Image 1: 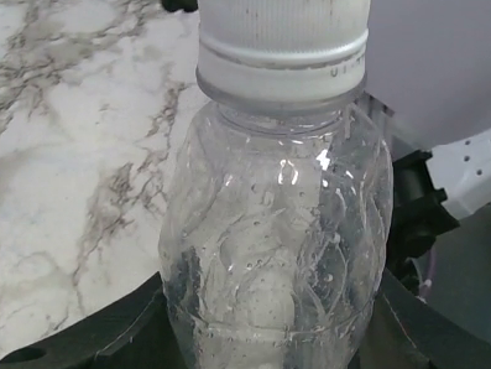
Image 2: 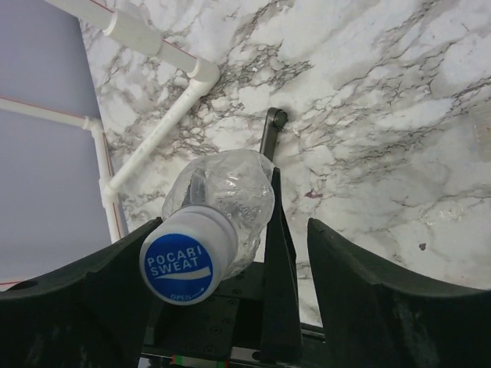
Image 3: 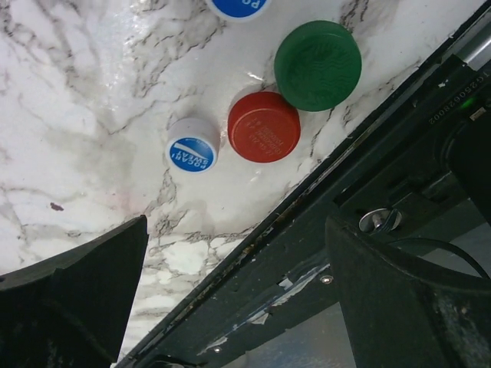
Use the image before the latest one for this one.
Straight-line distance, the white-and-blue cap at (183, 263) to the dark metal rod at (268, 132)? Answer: 13.4 in
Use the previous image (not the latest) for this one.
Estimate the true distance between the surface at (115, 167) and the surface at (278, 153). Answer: 18.1 in
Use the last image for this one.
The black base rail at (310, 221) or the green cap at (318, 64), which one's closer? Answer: the green cap
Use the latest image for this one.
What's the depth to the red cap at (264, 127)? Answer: 6.2 in
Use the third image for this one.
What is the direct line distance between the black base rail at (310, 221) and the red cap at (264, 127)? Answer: 4.1 in
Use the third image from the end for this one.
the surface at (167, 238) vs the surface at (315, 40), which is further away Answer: the surface at (167, 238)
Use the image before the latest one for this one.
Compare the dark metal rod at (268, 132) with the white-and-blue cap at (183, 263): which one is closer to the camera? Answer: the white-and-blue cap
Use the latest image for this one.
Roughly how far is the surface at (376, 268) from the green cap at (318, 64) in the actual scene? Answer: 3.6 in
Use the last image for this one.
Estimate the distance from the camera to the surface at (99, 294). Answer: 4.0 in
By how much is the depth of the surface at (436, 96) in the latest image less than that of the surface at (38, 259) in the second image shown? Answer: 18.8 in
